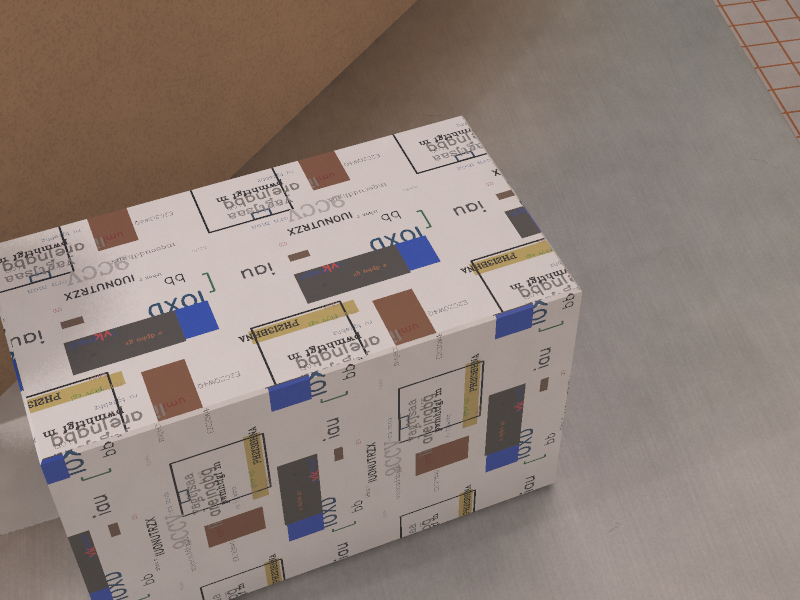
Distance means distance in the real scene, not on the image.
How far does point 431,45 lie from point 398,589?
0.23 metres

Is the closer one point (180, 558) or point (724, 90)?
point (180, 558)

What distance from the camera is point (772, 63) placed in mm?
1568

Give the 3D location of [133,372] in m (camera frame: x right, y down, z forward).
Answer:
(-0.058, 0.016, 0.282)

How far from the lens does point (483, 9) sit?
1.659 feet

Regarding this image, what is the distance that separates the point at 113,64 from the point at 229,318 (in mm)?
108

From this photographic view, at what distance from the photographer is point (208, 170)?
42.8cm

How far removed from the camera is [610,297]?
40.4 cm

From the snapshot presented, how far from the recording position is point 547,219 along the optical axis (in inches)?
16.83

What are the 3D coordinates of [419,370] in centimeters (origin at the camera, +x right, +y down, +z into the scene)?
(0.4, 1.6, 29.5)

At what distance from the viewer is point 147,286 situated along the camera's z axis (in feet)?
0.98

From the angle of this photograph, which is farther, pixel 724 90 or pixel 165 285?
pixel 724 90

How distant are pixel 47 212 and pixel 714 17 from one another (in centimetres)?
27.4

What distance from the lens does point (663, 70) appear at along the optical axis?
0.48m

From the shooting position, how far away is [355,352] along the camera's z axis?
0.937 feet

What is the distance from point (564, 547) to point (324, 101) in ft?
0.65

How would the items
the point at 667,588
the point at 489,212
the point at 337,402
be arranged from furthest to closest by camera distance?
the point at 667,588 → the point at 489,212 → the point at 337,402

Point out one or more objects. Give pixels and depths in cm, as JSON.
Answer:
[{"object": "box", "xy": [290, 364], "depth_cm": 28.3}]
